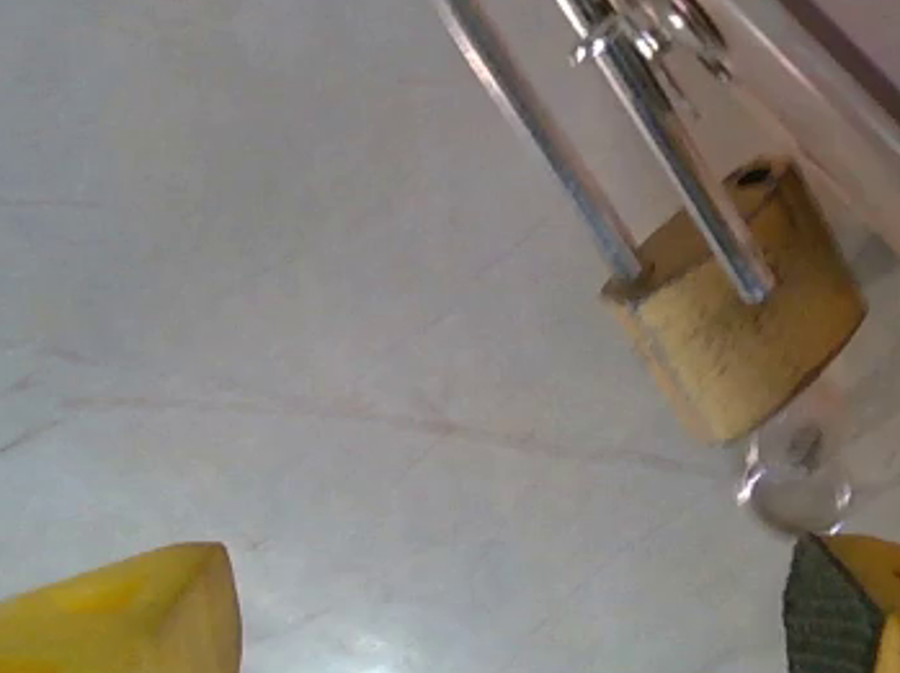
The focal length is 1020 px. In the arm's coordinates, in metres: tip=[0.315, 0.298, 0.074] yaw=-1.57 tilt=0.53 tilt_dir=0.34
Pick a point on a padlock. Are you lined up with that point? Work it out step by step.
Padlock: at (731, 328)
Spot straight below the gripper: (590, 463)
Offset right in the image ≈ 0.021 m
Offset up in the image ≈ 0.022 m
Image right, in the arm's axes = (cos(yaw), sin(yaw)) = (cos(-1.57), sin(-1.57)) = (0.001, -1.000)
Image up, in the arm's axes = (-sin(yaw), cos(yaw)) = (1.000, 0.001)
Move = offset right × image right + offset up × image up = 0.021 × (0.001, -1.000) + 0.022 × (1.000, 0.001) = (0.022, -0.021) m
Goal = tip + move = (0.315, 0.298) + (0.022, -0.021) = (0.337, 0.277) m
Distance to move = √(0.022² + (-0.021)²) = 0.030 m
Lined up (within 0.02 m)? 0.030 ≥ 0.02, so no
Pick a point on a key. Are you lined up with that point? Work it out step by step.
Key: at (795, 486)
Spot straight below the gripper: (590, 463)
Offset right in the image ≈ 0.030 m
Offset up in the image ≈ -0.002 m
Image right, in the arm's axes = (cos(yaw), sin(yaw)) = (cos(-1.57), sin(-1.57)) = (0.001, -1.000)
Image up, in the arm's axes = (-sin(yaw), cos(yaw)) = (1.000, 0.001)
Move = offset right × image right + offset up × image up = 0.030 × (0.001, -1.000) + (-0.002) × (1.000, 0.001) = (-0.002, -0.030) m
Goal = tip + move = (0.315, 0.298) + (-0.002, -0.030) = (0.313, 0.268) m
Distance to move = √((-0.002)² + (-0.030)²) = 0.030 m
Lined up (within 0.02 m)? 0.030 ≥ 0.02, so no
